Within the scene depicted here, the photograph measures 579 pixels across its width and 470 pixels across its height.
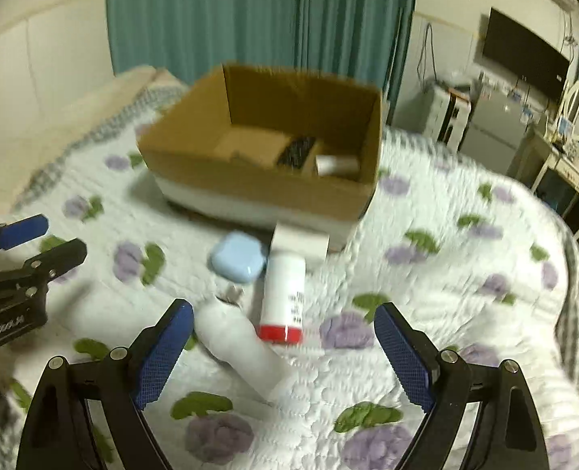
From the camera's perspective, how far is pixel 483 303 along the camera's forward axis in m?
0.19

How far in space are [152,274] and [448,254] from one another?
30.5 cm

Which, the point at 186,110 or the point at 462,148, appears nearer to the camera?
the point at 186,110

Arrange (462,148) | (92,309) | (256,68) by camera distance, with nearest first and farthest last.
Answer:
1. (92,309)
2. (256,68)
3. (462,148)

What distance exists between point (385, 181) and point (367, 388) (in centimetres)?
25.5

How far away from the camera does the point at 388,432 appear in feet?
0.41

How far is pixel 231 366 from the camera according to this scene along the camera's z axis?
17.1 centimetres

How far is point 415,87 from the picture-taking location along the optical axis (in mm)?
1492

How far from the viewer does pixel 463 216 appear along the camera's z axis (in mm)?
270

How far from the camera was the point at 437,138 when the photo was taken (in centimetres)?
131.5

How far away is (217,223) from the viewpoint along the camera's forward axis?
0.27 metres

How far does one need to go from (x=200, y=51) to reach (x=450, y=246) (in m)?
1.42

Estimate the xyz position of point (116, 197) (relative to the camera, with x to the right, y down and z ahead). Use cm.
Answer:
(-22.7, -4.9, 26.9)

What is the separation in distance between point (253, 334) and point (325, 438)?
10.0cm

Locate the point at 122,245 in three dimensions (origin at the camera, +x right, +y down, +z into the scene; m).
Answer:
(-0.190, 0.013, 0.240)

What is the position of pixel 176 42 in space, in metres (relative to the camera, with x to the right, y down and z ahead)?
(-0.556, -0.956, 0.870)

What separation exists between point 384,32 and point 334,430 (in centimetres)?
219.6

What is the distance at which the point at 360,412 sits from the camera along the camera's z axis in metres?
0.15

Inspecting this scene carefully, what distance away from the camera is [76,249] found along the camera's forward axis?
4.85 inches

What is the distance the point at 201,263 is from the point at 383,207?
0.719 ft

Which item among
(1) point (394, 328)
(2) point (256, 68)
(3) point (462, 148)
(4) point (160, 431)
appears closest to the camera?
(1) point (394, 328)

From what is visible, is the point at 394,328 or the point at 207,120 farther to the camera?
the point at 207,120

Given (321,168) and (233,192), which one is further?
(321,168)
